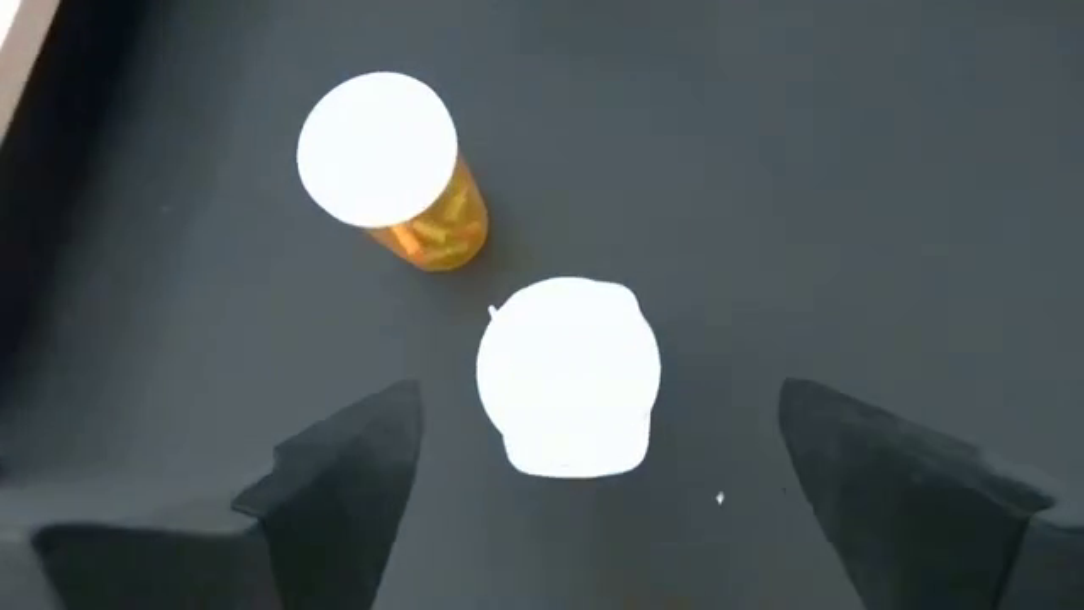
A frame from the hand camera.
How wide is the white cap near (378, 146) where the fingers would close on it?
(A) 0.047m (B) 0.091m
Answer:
(A)
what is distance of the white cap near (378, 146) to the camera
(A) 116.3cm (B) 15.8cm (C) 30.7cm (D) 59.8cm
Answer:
(B)
